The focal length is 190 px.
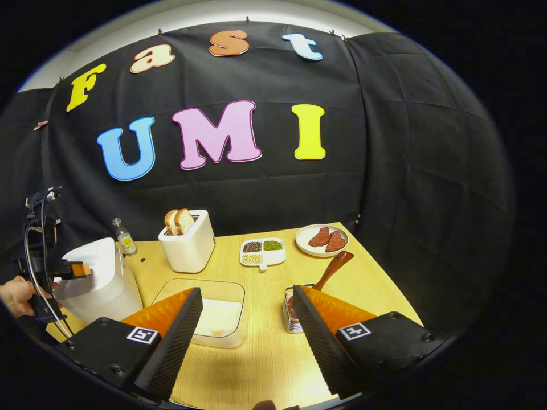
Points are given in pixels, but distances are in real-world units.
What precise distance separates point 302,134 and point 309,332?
83.9 centimetres

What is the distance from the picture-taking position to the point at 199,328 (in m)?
0.302

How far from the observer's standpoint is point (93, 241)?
597 millimetres

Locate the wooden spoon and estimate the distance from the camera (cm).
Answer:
(332,267), 32.0 cm

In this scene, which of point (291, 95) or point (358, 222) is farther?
point (358, 222)

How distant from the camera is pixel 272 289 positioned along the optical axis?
1.488 feet

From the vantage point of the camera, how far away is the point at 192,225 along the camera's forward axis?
0.563 m

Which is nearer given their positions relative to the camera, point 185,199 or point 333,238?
point 333,238

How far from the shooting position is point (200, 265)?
0.526m

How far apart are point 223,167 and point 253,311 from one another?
0.633 m

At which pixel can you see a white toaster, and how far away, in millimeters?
[190,248], 485 millimeters

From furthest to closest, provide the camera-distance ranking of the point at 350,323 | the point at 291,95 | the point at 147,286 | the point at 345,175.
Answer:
the point at 345,175 → the point at 291,95 → the point at 147,286 → the point at 350,323

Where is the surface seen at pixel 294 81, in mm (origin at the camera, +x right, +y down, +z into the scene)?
(131, -666, 679)

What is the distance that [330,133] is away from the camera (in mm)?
812

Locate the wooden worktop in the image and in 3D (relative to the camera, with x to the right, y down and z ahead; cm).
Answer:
(272, 341), at (1.5, 32.9, 28.4)

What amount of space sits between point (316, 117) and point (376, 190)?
0.531 metres

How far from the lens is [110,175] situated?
1.939 ft

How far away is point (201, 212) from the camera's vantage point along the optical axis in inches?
24.91

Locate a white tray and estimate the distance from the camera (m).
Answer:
(262, 252), 0.612 m

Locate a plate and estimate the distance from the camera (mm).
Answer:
(305, 237), 689 mm

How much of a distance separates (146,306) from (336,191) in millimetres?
989

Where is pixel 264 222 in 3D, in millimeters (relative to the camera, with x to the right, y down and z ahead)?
(-42, 99, 885)

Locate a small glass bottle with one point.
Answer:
[125,236]
